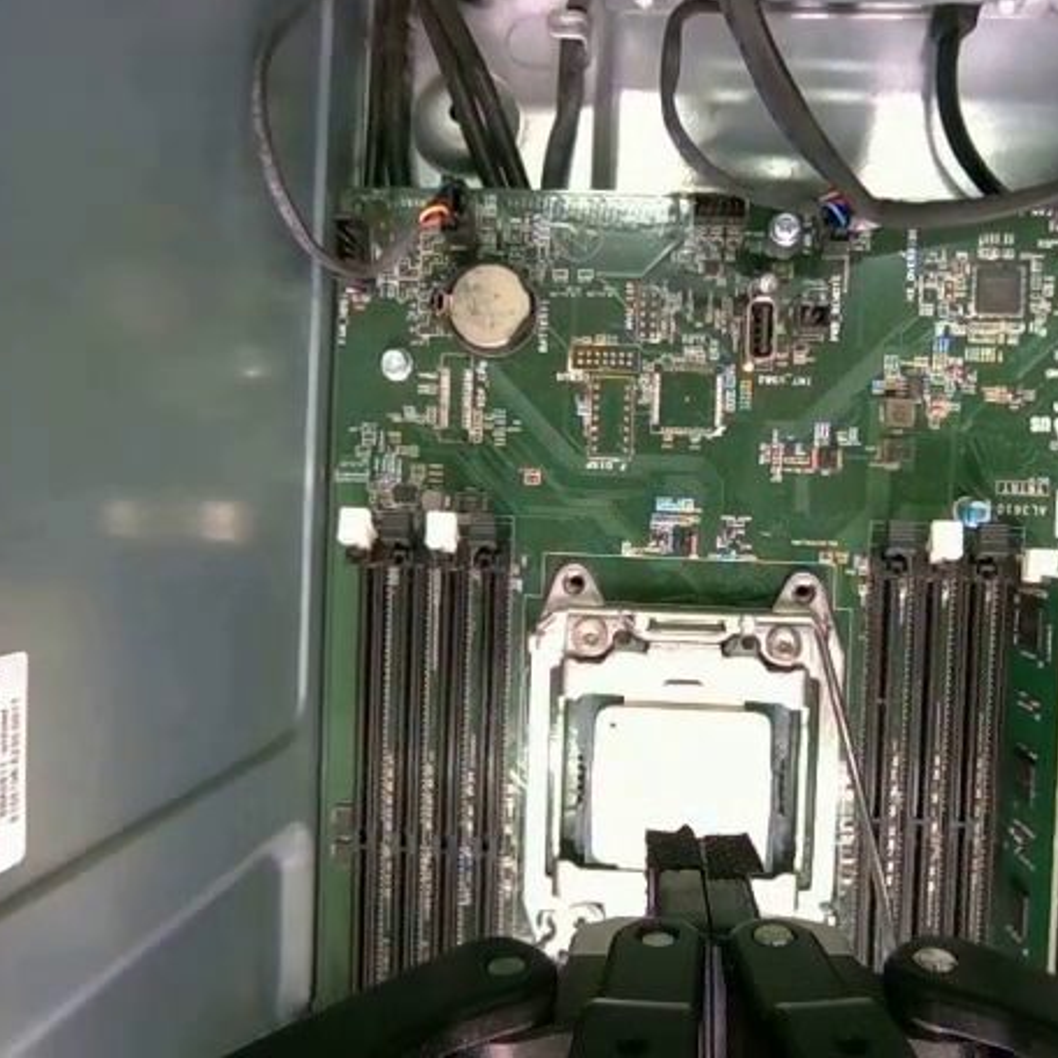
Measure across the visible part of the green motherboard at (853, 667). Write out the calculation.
Real span ~ 17.1 cm
Edges: (850, 934), (860, 231)
Apparent span = sqrt((860 - 850)**2 + (934 - 231)**2) = 703 px
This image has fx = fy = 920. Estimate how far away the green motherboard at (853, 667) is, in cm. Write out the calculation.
Distance from the camera = focal length * real span / apparent span = 920 * 17.1 / 703 = 22.4 cm
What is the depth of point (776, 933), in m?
0.11
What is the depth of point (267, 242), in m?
0.20
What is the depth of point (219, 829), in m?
0.18
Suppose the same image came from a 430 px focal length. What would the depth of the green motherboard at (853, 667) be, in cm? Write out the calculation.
Distance from the camera = focal length * real span / apparent span = 430 * 17.1 / 703 = 10.5 cm
